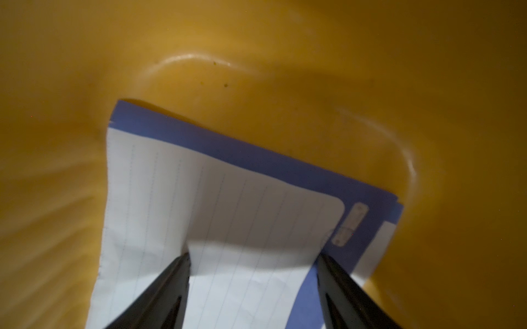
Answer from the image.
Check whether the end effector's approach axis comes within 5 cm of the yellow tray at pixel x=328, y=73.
No.
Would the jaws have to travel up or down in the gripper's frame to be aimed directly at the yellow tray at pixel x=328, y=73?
up
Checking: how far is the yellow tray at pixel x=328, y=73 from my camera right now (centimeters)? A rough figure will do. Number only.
7
